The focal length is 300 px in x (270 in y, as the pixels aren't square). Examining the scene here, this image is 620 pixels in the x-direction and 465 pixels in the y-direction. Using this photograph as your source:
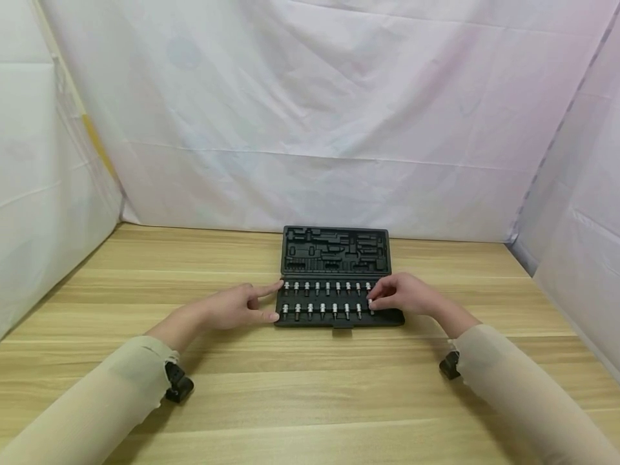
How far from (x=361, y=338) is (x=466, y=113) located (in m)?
0.562

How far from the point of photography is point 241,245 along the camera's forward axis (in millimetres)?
718

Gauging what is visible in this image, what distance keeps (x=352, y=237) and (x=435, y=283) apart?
8.69 inches

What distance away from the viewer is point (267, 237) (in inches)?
29.34

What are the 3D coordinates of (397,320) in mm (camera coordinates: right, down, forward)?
(163, 184, 547)

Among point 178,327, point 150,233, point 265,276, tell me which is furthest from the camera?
point 150,233

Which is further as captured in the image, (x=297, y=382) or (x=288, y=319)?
(x=288, y=319)

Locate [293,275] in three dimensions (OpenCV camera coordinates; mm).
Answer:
(-33, 98, 632)

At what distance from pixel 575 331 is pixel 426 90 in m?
0.618

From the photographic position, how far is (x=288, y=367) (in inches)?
19.06

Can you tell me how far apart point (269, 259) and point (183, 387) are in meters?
0.314

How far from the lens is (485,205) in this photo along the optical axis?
0.720 metres

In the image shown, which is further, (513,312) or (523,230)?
(523,230)

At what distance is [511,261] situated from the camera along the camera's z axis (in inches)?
28.36

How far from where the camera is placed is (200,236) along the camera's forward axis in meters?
0.741

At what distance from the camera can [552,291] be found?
59.5 centimetres

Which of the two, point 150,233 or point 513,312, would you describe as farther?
point 150,233

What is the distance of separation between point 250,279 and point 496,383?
459 millimetres

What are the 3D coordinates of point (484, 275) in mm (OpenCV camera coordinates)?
(417, 114, 672)

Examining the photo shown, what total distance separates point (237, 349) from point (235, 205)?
0.360 m

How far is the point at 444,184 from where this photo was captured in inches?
27.49

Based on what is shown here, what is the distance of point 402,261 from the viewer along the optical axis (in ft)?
2.366

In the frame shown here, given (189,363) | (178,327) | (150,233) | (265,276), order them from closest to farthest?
(178,327) → (189,363) → (265,276) → (150,233)
